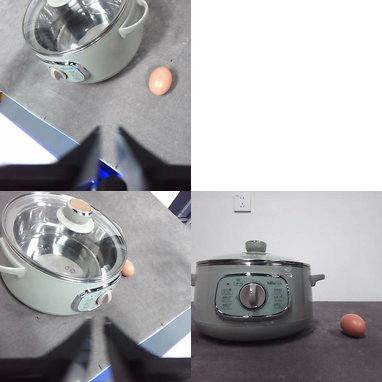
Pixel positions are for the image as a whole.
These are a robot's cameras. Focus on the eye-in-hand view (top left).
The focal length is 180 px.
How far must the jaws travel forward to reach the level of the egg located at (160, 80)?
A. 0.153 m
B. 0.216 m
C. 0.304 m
B.

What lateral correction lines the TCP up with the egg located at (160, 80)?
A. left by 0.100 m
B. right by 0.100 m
B.

